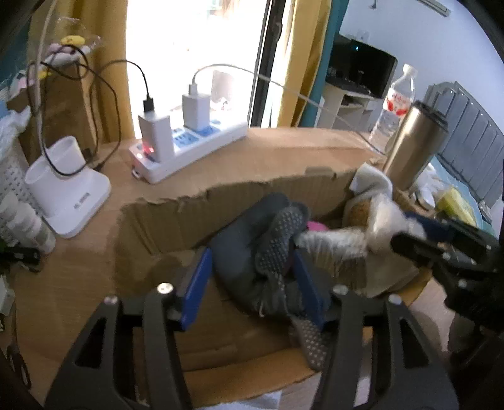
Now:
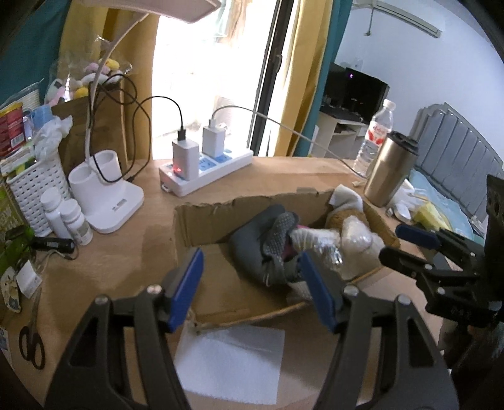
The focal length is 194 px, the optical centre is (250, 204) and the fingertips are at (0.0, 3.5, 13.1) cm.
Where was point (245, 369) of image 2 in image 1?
out of view
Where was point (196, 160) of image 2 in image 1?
[168, 136]
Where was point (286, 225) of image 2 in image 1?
[289, 227]
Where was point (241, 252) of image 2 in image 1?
[224, 264]
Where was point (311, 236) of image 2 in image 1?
[327, 243]
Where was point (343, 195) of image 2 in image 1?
[367, 177]
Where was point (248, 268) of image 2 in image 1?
[233, 288]
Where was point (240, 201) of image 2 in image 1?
[218, 192]
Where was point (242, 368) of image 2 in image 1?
out of view
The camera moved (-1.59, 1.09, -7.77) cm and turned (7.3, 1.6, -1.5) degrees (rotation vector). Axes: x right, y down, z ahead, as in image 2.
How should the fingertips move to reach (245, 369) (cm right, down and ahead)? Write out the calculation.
Same point in image 1: out of view, so can't triangulate
Estimated depth ~ 13.2 cm
Right of the camera ~ -0.4 cm
Down from the camera ~ 15.5 cm
From the fingertips = (right, down, depth) - fingertips = (-0.4, 15.5, 13.2) - (0.0, 3.5, 13.1) = (-0.4, 12.0, 0.1) cm
Would the fingertips close on that exact spot? no
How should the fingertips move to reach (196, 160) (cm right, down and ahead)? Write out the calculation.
Same point in image 1: (168, 136)
Lens distortion: too large to triangulate
Estimated depth ~ 28.1 cm
Right of the camera ~ -8.2 cm
Down from the camera ~ -6.6 cm
From the fingertips = (right, down, depth) - fingertips = (-8.2, -6.6, 28.1) - (0.0, 3.5, 13.1) = (-8.2, -10.1, 15.0) cm
Would the fingertips close on that exact spot? no
